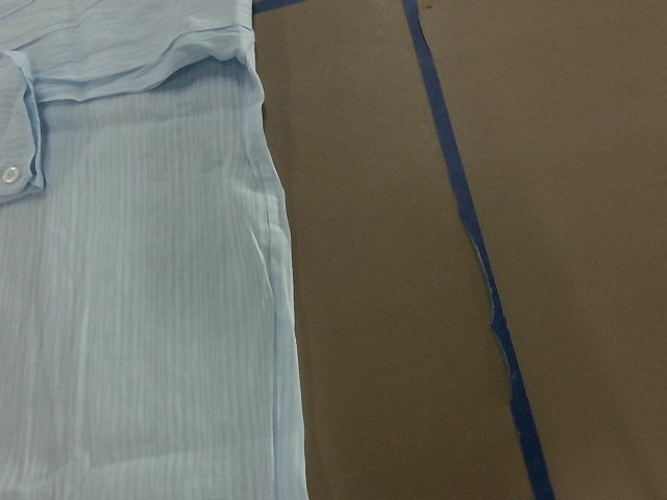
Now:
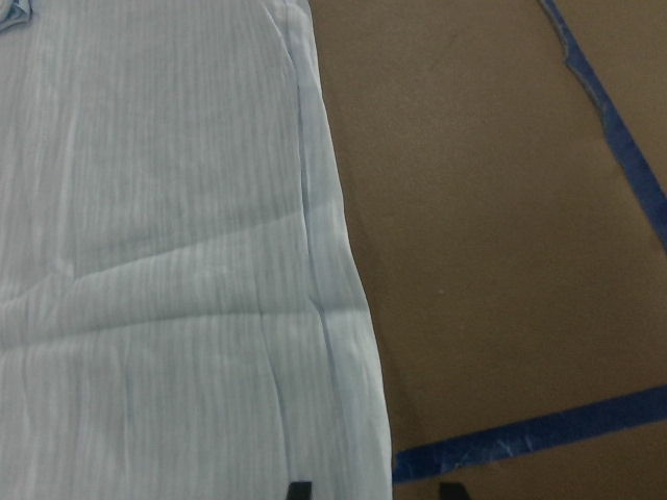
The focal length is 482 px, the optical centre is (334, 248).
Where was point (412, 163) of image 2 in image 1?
[361, 403]
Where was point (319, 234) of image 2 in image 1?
[284, 462]
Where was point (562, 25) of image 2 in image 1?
[494, 288]
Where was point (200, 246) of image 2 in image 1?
[191, 454]
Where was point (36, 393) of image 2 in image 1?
out of view
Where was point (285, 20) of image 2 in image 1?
[267, 244]
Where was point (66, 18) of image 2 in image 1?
[77, 196]
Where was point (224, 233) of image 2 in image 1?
[210, 447]
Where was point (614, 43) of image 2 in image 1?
[532, 314]
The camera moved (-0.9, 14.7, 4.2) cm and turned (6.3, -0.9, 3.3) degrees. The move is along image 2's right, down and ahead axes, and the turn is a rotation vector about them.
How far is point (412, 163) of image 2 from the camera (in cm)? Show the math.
Match in image 1: (361, 403)
Lens distortion: small
Corrected for the turn = (361, 403) rotated by (-6.3, 0.9, -3.3) degrees = (381, 462)
Parallax in y = 462 − 163 = 299 px
Pixels from centre = 462 − 248 = 214 px
Depth = (focal length × move down − pixels from centre × move ahead) / parallax = (482 × 14.7 − 214 × 4.2) / 299 = (7085.4 − 898.8) / 299 = 6186.6 / 299 = 20.7 cm
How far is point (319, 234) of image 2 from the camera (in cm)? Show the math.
Match in image 1: (284, 462)
Lens distortion: small
Corrected for the turn = (284, 462) rotated by (-6.3, 0.9, -3.3) degrees = (304, 531)
Parallax in y = 531 − 234 = 297 px
Pixels from centre = 531 − 248 = 283 px
Depth = (focal length × move down − pixels from centre × move ahead) / parallax = (482 × 14.7 − 283 × 4.2) / 297 = (7085.4 − 1188.6) / 297 = 5896.8 / 297 = 19.9 cm
